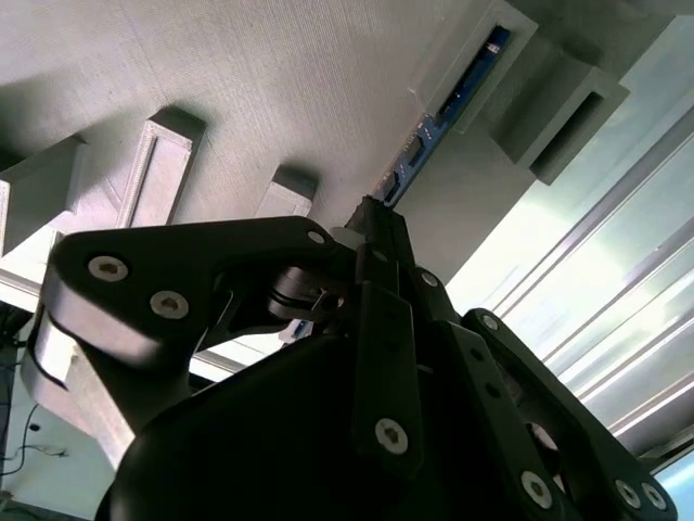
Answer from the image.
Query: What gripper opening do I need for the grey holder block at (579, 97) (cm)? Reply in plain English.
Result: The grey holder block at (579, 97) is approximately 2.3 centimetres in width.
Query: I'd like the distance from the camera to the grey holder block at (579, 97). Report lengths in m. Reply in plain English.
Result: The camera sees the grey holder block at (579, 97) at a depth of 0.128 metres.
